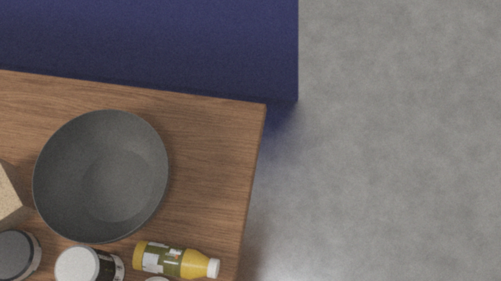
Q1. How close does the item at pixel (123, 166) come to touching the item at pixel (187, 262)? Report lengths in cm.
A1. 1.6 cm

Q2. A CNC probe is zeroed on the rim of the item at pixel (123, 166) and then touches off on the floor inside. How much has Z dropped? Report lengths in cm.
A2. 8.0 cm

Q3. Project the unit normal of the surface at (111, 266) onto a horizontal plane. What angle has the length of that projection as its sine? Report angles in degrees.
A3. 90 deg

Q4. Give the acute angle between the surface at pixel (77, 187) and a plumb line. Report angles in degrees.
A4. 52 deg

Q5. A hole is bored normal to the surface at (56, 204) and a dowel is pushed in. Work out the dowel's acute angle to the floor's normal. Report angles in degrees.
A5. 56 deg

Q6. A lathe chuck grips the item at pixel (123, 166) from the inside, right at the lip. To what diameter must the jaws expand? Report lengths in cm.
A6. 21.9 cm

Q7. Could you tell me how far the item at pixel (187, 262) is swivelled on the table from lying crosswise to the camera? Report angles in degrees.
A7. 10 deg

